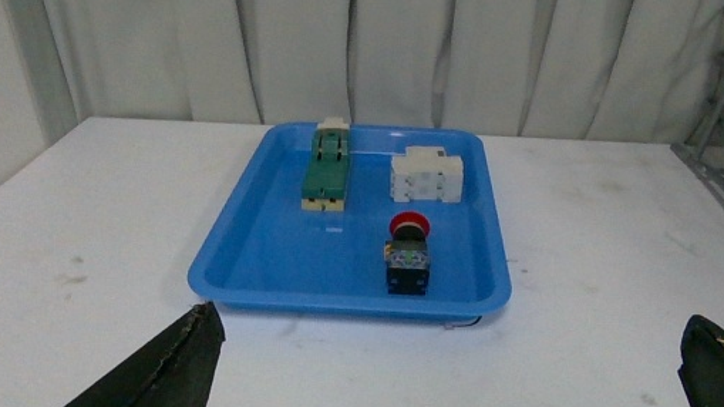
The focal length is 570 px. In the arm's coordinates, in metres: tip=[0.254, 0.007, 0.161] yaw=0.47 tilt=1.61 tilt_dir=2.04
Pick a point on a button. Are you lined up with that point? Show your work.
Button: pixel (408, 254)
Going straight down, the gripper lands: below the picture
Gap right in the picture ≈ 0.015 m
Gap up in the picture ≈ 0.319 m
Picture right, in the arm's axes = (cos(yaw), sin(yaw)) = (cos(0.47), sin(0.47)) = (0.892, 0.453)
Picture up, in the arm's axes = (-sin(yaw), cos(yaw)) = (-0.453, 0.892)
Move = gap right × picture right + gap up × picture up = 0.015 × (0.892, 0.453) + 0.319 × (-0.453, 0.892) = (-0.131, 0.291) m
New position = tip + move = (0.254, 0.007) + (-0.131, 0.291) = (0.123, 0.298) m
Distance to move = √((-0.131)² + 0.291²) = 0.319 m
Lined up (within 0.02 m)? 0.319 ≥ 0.02, so no
